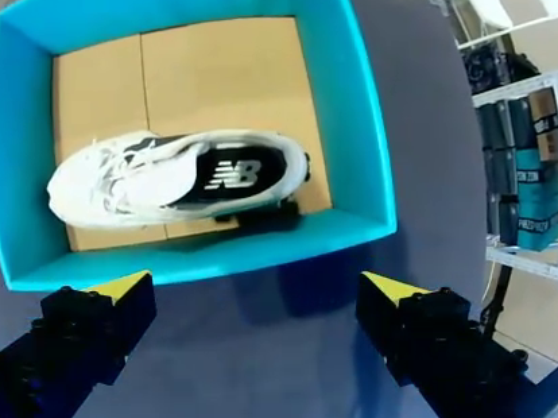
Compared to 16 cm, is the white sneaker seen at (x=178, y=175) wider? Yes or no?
No

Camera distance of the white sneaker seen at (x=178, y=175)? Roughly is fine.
~22 cm

